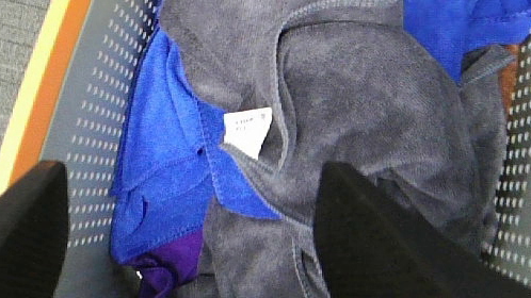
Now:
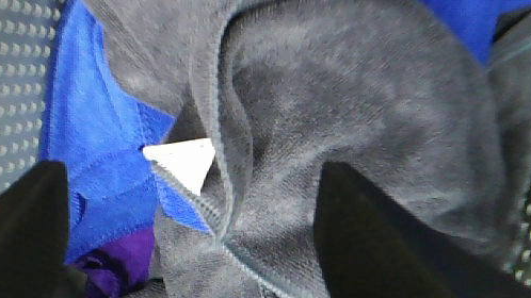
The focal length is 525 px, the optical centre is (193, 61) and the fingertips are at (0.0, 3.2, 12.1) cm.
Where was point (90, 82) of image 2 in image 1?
[160, 101]
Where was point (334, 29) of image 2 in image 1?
[348, 47]
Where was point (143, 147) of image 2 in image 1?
[202, 149]
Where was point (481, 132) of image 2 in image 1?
[455, 123]
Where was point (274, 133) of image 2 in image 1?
[308, 120]
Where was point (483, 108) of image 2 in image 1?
[456, 107]
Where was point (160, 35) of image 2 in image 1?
[229, 48]
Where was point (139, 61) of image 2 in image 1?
[210, 70]
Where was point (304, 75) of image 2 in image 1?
[328, 80]
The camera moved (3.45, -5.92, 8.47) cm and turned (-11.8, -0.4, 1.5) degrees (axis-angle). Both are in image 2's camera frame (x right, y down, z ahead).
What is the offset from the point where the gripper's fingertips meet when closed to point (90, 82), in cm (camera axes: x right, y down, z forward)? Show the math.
In image 1: (160, 101)
Lens distortion: small
With the camera's turn undone = (160, 101) rotated by (11.8, 0.4, -1.5) degrees = (163, -7)
Shift in y = -7 - 82 = -89 px
Pixels from centre = -7 - 61 = -68 px
Depth = (focal length * move down - pixels from centre * move ahead) / shift = (525 * (-5.92) - (-68) * 8.47) / (-89) = (-3108 - (-575.96)) / (-89) = -2532.04 / (-89) = 28.4 cm
Right of the camera = (x - centre x) * depth / focal length = (90 - 193) * 28.4 / 525 = -5.6 cm
Down from the camera = (y - centre y) * depth / focal length = (82 - 61) * 28.4 / 525 = 1.1 cm
Offset = (right, down, depth) - fingertips = (-5.6, 1.1, 28.4) - (0.0, 3.2, 12.1) = (-5.6, -2.1, 16.3) cm
Between the fingers? no
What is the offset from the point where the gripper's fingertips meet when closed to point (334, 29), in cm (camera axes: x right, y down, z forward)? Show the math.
In image 1: (348, 47)
Lens distortion: small
With the camera's turn undone = (348, 47) rotated by (11.8, 0.4, -1.5) degrees = (355, -68)
Shift in y = -68 - 29 = -97 px
Pixels from centre = -68 - 61 = -129 px
Depth = (focal length * move down - pixels from centre * move ahead) / shift = (525 * (-5.92) - (-129) * 8.47) / (-97) = (-3108 - (-1092.63)) / (-97) = -2015.37 / (-97) = 20.8 cm
Right of the camera = (x - centre x) * depth / focal length = (334 - 193) * 20.8 / 525 = 5.6 cm
Down from the camera = (y - centre y) * depth / focal length = (29 - 61) * 20.8 / 525 = -1.3 cm
Offset = (right, down, depth) - fingertips = (5.6, -1.3, 20.8) - (0.0, 3.2, 12.1) = (5.6, -4.5, 8.7) cm
Between the fingers? no
